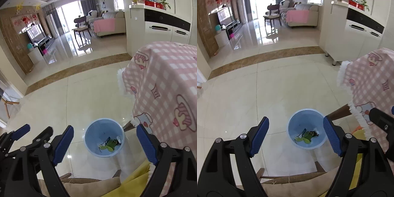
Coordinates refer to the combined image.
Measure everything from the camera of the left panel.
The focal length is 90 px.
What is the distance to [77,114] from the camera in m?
0.930

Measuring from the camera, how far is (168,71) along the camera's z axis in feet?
0.338

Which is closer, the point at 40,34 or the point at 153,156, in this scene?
the point at 153,156

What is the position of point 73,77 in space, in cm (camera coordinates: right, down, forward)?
(-36.4, -31.6, 131.8)

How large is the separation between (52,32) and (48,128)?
549.6 cm

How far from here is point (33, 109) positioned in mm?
1122

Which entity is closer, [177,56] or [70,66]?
[177,56]

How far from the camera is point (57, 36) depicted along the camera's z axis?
3879 millimetres

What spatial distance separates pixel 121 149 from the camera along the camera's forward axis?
0.654 m

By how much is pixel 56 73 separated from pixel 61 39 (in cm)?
307.0

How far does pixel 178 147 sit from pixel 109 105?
0.832m

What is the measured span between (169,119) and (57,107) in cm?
111.1

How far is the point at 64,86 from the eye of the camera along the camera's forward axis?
123.7cm

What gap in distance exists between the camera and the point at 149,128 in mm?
216

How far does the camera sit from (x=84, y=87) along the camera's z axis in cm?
113.6

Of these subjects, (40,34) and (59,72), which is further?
(40,34)

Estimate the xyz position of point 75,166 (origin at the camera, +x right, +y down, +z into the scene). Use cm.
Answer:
(-20.8, 57.6, 62.8)
